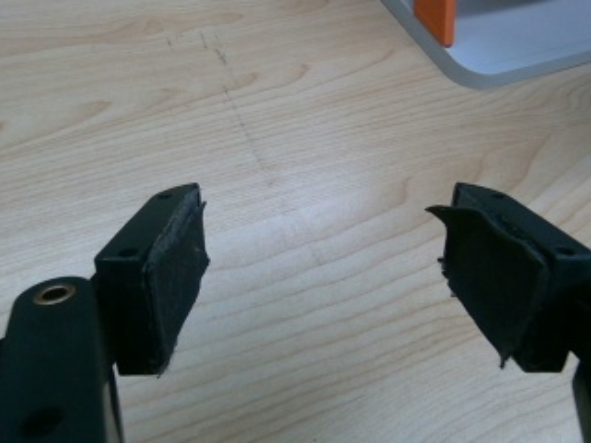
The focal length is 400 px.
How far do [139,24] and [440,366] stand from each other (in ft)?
0.833

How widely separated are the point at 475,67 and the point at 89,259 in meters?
0.247

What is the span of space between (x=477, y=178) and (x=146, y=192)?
173 millimetres

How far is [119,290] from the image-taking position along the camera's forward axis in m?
0.075

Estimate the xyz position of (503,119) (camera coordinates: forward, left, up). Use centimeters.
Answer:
(24.8, -13.0, 6.4)

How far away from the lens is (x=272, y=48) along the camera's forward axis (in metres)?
0.252

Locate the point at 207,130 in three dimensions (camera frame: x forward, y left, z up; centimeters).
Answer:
(21.2, 4.6, 4.8)

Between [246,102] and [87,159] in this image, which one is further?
[246,102]

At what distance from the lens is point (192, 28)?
0.253m

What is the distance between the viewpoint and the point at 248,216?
0.617 ft

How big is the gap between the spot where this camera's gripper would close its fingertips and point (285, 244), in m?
0.074

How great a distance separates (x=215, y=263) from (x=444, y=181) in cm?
12.8

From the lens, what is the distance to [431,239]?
19.5cm

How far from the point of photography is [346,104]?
236mm

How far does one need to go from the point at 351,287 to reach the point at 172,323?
0.105 m

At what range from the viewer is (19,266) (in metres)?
0.162

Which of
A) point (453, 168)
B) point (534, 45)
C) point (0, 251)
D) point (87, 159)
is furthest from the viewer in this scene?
point (534, 45)

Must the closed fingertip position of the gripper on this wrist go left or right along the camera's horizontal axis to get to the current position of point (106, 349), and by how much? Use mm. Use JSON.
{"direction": "left", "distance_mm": 41}

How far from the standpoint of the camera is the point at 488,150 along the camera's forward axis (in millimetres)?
233

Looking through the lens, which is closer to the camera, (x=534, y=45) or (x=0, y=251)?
(x=0, y=251)

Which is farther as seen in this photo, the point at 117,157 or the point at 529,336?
the point at 117,157

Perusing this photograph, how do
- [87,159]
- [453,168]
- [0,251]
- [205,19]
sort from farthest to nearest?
[205,19]
[453,168]
[87,159]
[0,251]

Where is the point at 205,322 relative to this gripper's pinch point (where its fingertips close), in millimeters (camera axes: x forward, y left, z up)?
(49, 47, -38)

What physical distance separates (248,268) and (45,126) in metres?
0.126

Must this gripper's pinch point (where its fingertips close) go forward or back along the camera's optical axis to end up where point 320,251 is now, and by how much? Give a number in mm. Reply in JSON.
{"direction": "forward", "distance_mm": 72}

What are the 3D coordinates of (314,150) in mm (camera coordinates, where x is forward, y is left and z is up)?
(214, -10, 38)

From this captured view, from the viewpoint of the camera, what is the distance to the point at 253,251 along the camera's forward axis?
17.9 centimetres
